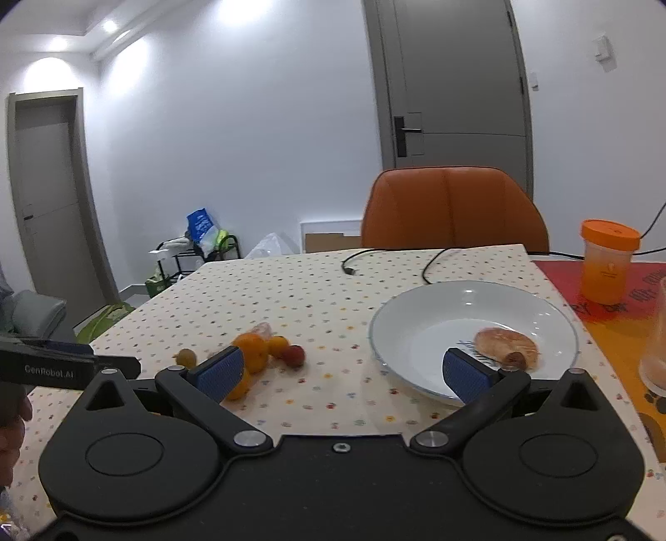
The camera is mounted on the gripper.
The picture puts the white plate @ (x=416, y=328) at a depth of 13 inches.
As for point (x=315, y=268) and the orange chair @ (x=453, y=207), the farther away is the orange chair @ (x=453, y=207).
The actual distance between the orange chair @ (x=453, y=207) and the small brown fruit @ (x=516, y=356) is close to 22 inches.
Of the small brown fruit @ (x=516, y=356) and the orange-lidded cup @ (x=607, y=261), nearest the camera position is the small brown fruit.
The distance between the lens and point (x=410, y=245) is 28 inches.
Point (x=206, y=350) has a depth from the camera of 14 inches.
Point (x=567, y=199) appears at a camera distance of 44 inches.
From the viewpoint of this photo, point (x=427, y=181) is 29 inches away.
